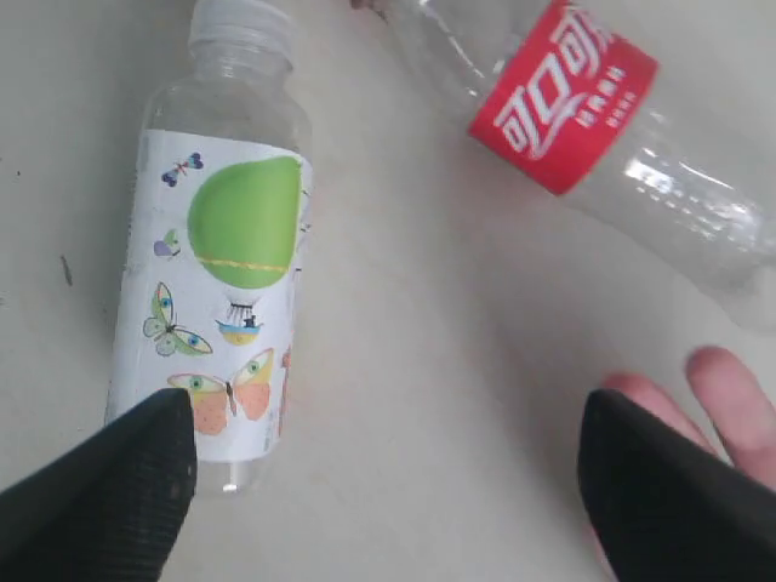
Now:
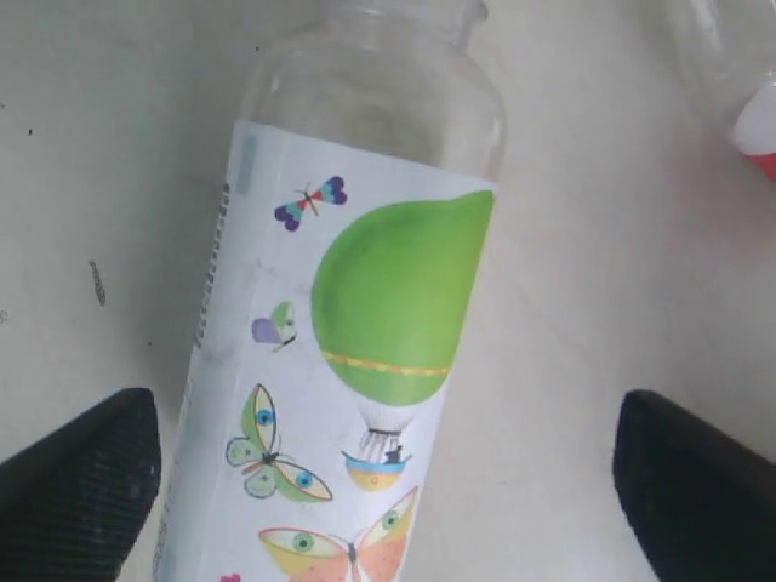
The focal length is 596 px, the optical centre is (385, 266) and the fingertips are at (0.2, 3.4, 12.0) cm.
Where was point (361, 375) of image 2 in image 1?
[222, 270]
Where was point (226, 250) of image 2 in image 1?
[136, 206]
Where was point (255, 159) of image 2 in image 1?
[148, 148]
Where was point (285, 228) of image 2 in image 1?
[168, 186]
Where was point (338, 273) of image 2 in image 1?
[202, 209]
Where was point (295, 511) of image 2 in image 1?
[189, 362]
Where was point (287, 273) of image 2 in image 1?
[172, 212]
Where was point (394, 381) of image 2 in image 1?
[244, 272]
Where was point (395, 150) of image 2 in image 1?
[231, 136]
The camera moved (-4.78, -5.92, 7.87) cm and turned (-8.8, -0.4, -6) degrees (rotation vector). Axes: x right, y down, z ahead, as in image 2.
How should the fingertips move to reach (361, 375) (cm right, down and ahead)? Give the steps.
Match in image 1: (222, 270)
Lens distortion: small
Corrected for the turn = (222, 270) rotated by (8.8, 0.4, 6) degrees = (230, 161)
Shift in y = 161 − 375 = -214 px
Pixels from centre = 161 − 266 = -105 px
Depth = (focal length × move down − pixels from centre × move ahead) / shift = (596 × (-5.92) − (-105) × 7.87) / (-214) = (-3528.32 − (-826.35)) / (-214) = -2701.97 / (-214) = 12.6 cm
Right of the camera = (x − centre x) × depth / focal length = (361 − 385) × 12.6 / 596 = -0.5 cm
Down from the camera = (y − centre y) × depth / focal length = (375 − 266) × 12.6 / 596 = 2.3 cm
From the fingertips = (right, down, depth) − fingertips = (-0.5, 2.3, 12.6) − (0.2, 3.4, 12.0) = (-0.7, -1.1, 0.6) cm
Would closing now pinch that exact spot? maybe
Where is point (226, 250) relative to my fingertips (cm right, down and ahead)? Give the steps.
Match in image 1: (136, 206)
Lens distortion: small
Corrected for the turn = (136, 206) rotated by (8.8, 0.4, 6) degrees = (146, 85)
Shift in y = 85 − 250 = -165 px
Pixels from centre = 85 − 266 = -181 px
Depth = (focal length × move down − pixels from centre × move ahead) / shift = (596 × (-5.92) − (-181) × 7.87) / (-165) = (-3528.32 − (-1424.47)) / (-165) = -2103.85 / (-165) = 12.8 cm
Right of the camera = (x − centre x) × depth / focal length = (226 − 385) × 12.8 / 596 = -3.4 cm
Down from the camera = (y − centre y) × depth / focal length = (250 − 266) × 12.8 / 596 = -0.3 cm
From the fingertips = (right, down, depth) − fingertips = (-3.4, -0.3, 12.8) − (0.2, 3.4, 12.0) = (-3.6, -3.7, 0.8) cm
Would closing now pinch that exact spot? no
